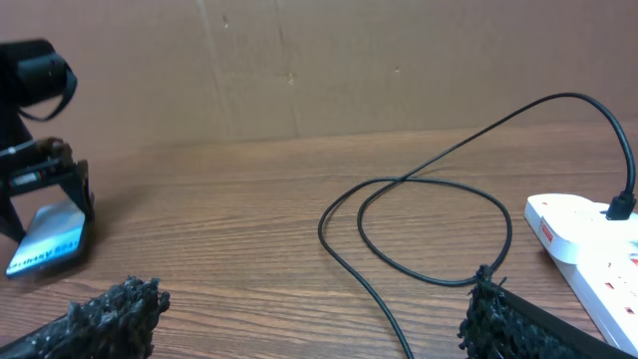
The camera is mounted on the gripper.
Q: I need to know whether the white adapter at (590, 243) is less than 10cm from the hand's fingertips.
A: no
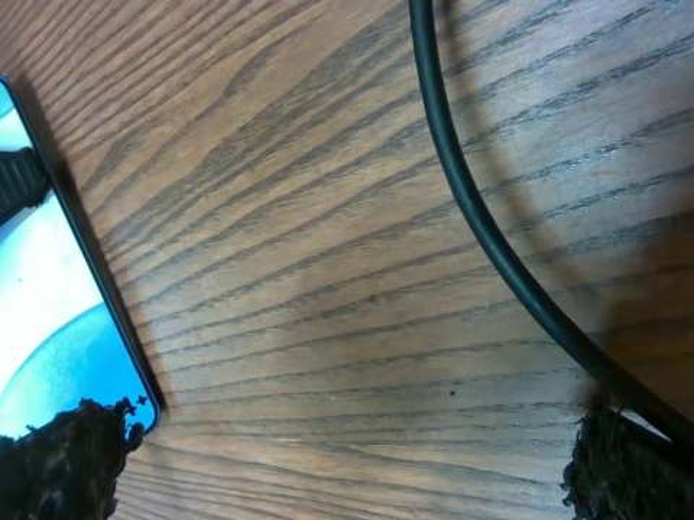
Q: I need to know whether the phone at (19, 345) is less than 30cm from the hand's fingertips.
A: yes
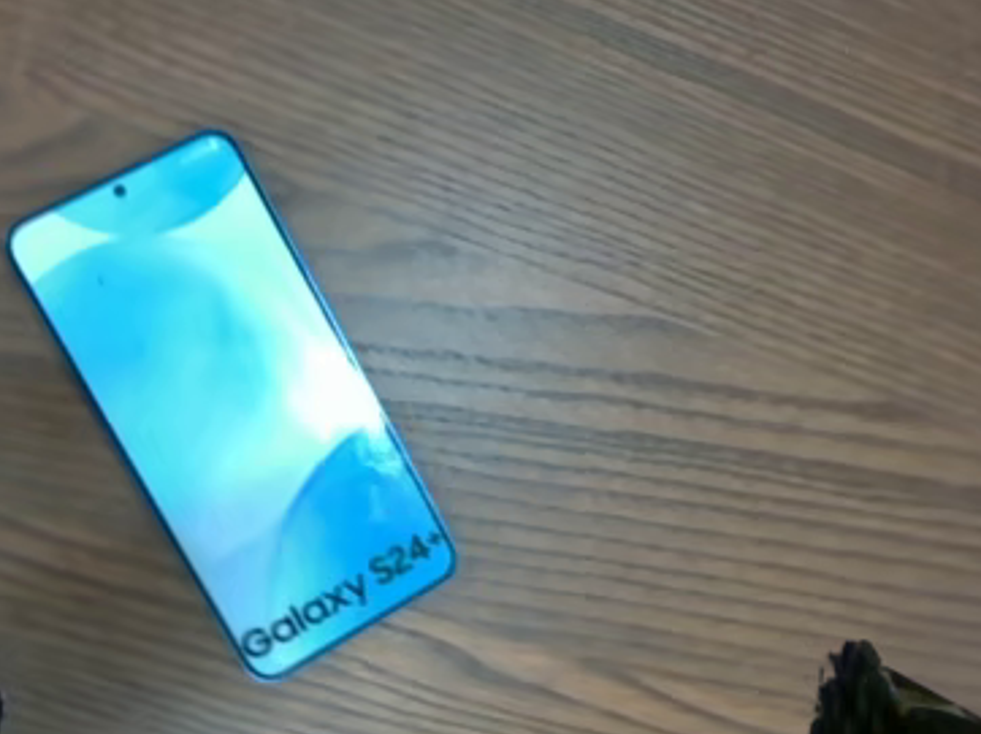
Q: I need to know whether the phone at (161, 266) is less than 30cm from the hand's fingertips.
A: yes
